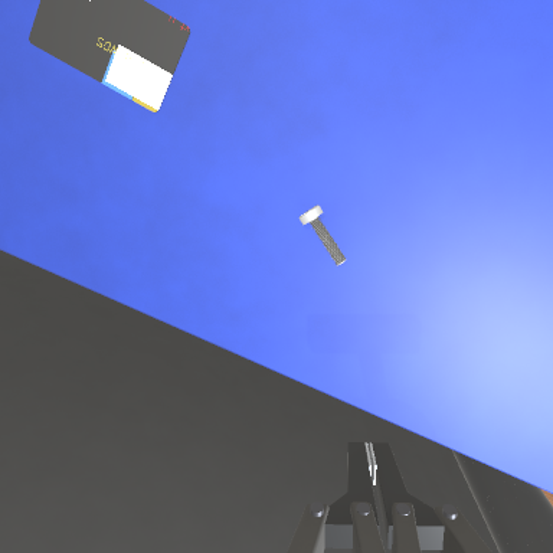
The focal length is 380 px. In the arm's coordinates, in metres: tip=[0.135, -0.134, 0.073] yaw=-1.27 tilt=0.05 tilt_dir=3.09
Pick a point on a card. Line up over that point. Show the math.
Card: pixel (114, 43)
Where the gripper would land: (352, 345)
Error right in the image ≈ -0.147 m
Error up in the image ≈ 0.194 m
Image right, in the arm's axes = (cos(yaw), sin(yaw)) = (cos(-1.27), sin(-1.27)) = (0.296, -0.955)
Image up, in the arm's axes = (-sin(yaw), cos(yaw)) = (0.955, 0.296)
Move = error right × image right + error up × image up = -0.147 × (0.296, -0.955) + 0.194 × (0.955, 0.296) = (0.142, 0.198) m
New position = tip + move = (0.135, -0.134) + (0.142, 0.198) = (0.277, 0.064) m
Distance to move = √(0.142² + 0.198²) = 0.244 m
Already lined up (within 0.02 m)? 0.244 ≥ 0.02, so no
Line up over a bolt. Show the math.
Bolt: pixel (323, 234)
Where the gripper would land: (352, 345)
Error right in the image ≈ -0.021 m
Error up in the image ≈ 0.081 m
Image right, in the arm's axes = (cos(yaw), sin(yaw)) = (cos(-1.27), sin(-1.27)) = (0.296, -0.955)
Image up, in the arm's axes = (-sin(yaw), cos(yaw)) = (0.955, 0.296)
Move = error right × image right + error up × image up = -0.021 × (0.296, -0.955) + 0.081 × (0.955, 0.296) = (0.071, 0.044) m
New position = tip + move = (0.135, -0.134) + (0.071, 0.044) = (0.206, -0.090) m
Distance to move = √(0.071² + 0.044²) = 0.084 m
Already lined up (within 0.02 m)? 0.084 ≥ 0.02, so no
